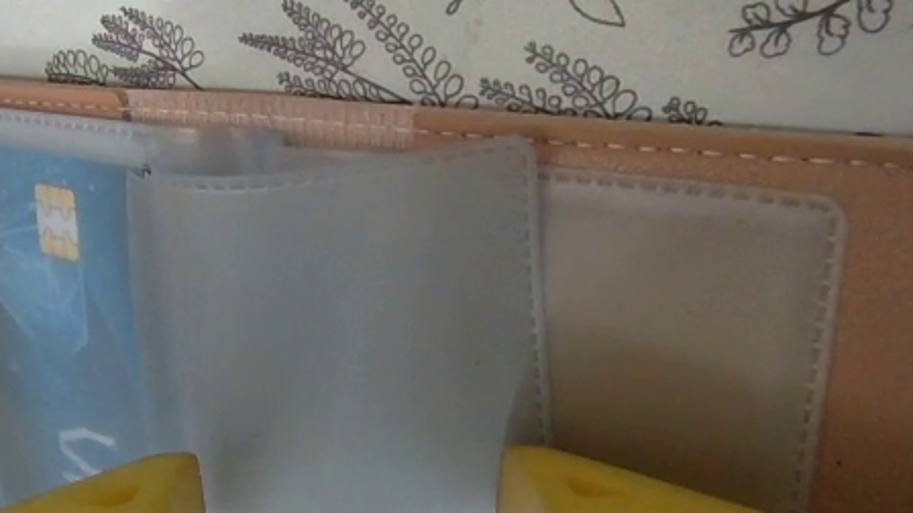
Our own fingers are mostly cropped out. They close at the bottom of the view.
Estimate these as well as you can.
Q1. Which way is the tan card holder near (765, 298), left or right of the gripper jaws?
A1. Right

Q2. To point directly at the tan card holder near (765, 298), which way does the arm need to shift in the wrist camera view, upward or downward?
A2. Up

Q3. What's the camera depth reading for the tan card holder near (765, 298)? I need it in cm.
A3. 8.1 centimeters

